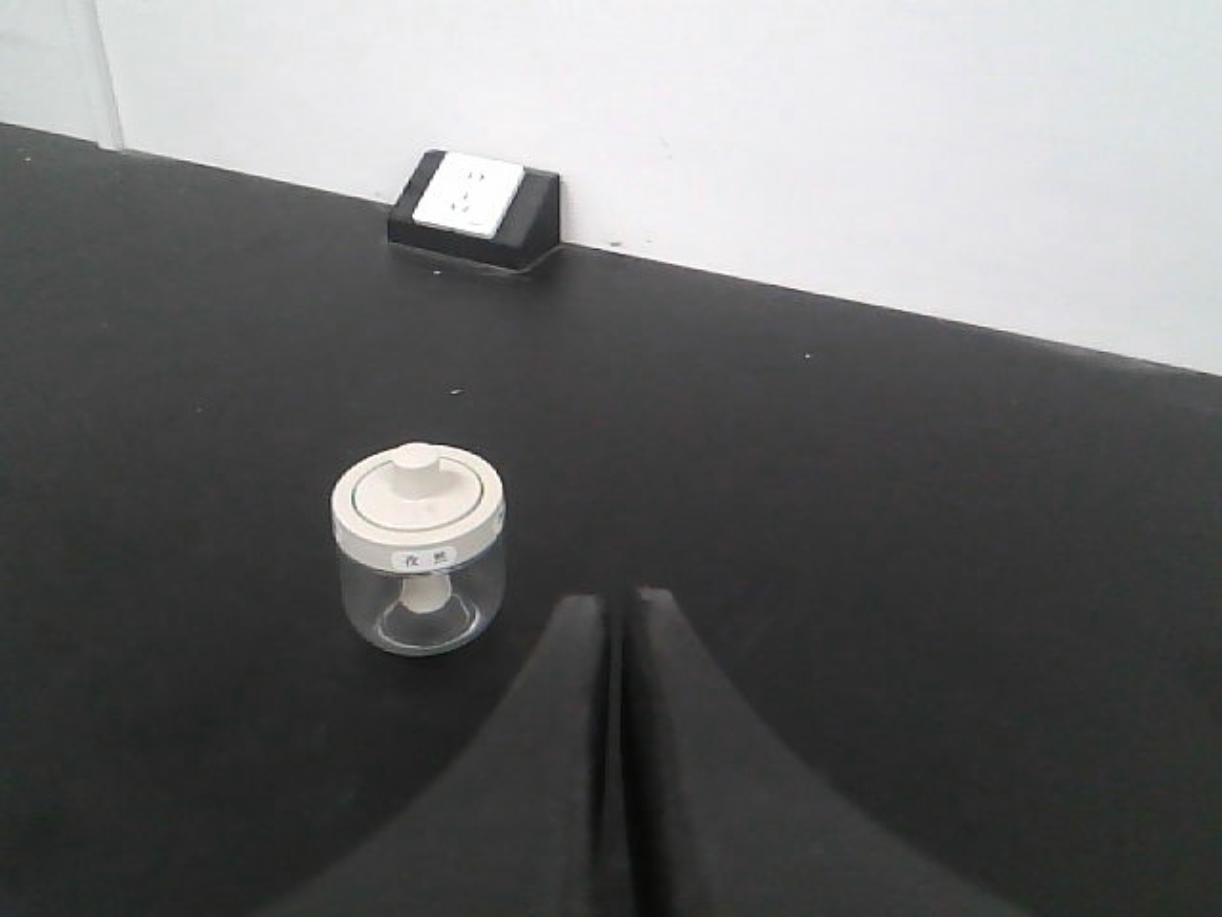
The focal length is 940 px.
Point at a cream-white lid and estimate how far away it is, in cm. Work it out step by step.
Location: (417, 507)
Edge pixels: (333, 508), (503, 508)
Span in pixels = 503 - 333 = 170 px
Actual span ≈ 7.8 cm
Distance from the camera = focal length × actual span / span in pixels = 940 × 7.8 / 170 = 43.1 cm
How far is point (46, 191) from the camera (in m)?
0.984
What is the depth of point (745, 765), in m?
0.080
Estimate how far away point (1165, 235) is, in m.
0.735
